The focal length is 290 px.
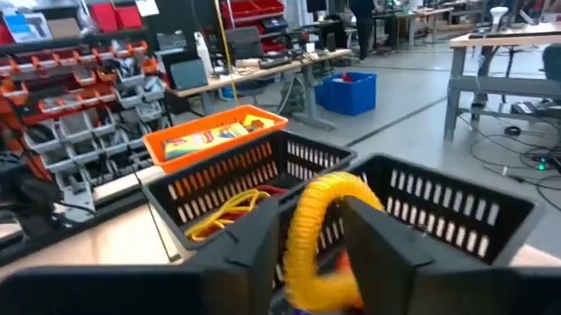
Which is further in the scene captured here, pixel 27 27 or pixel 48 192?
pixel 27 27

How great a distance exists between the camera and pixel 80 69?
177.5cm

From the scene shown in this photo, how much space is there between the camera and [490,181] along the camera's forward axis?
6.035ft

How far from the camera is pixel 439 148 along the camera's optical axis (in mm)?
2310

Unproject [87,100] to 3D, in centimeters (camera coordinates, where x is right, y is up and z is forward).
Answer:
(-124.2, 38.2, 180.4)

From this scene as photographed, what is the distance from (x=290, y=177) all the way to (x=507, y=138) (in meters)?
2.713

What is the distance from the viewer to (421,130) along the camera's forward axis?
263.7 cm

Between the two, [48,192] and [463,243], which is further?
[48,192]

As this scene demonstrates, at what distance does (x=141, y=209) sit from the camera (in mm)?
579

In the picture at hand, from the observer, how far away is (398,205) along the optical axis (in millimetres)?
231

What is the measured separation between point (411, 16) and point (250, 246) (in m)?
6.113

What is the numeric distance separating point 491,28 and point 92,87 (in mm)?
2895

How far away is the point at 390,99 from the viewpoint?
354.6 cm

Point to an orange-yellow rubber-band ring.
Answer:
[326,190]

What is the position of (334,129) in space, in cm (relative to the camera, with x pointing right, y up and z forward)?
(54.8, 30.8, 293.6)

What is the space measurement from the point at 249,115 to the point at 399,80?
4.338 meters

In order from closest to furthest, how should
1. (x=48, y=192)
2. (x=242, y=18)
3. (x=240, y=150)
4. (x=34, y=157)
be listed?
(x=240, y=150) → (x=48, y=192) → (x=34, y=157) → (x=242, y=18)

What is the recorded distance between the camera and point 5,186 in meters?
0.463
